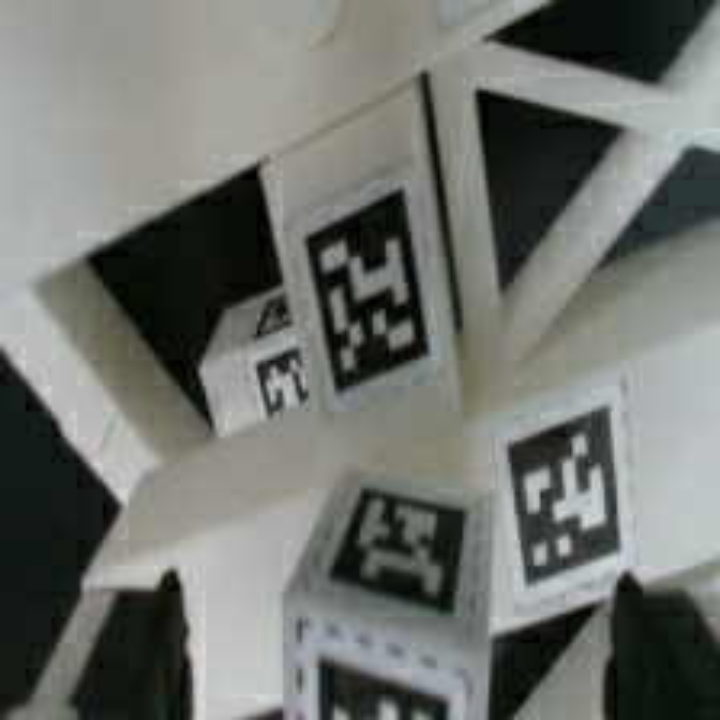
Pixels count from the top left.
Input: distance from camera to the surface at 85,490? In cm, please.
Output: I'd estimate 23.0 centimeters.
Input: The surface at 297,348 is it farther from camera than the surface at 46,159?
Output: Yes.
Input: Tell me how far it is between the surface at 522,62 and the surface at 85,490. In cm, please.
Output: Best guess: 21.5 centimeters.
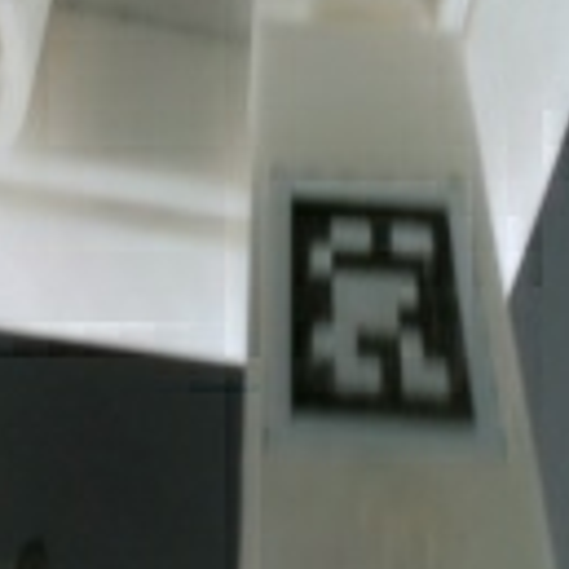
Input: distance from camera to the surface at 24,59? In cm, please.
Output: I'd estimate 11.2 centimeters.
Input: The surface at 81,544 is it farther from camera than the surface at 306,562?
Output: Yes.
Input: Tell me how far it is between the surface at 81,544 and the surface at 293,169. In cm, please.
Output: Best guess: 16.2 centimeters.
